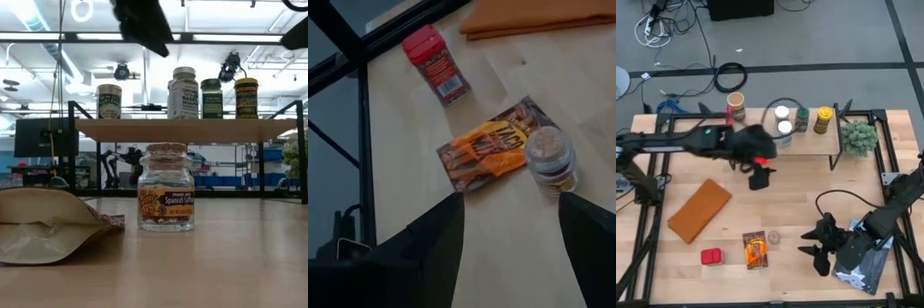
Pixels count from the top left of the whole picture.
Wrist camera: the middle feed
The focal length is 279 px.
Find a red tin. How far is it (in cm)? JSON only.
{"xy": [433, 62], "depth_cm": 32.9}
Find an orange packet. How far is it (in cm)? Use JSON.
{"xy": [487, 154], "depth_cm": 28.8}
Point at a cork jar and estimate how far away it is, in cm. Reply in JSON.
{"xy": [548, 160], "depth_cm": 21.2}
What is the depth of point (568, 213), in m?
0.095
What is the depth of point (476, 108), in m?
0.357
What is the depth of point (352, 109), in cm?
49.8
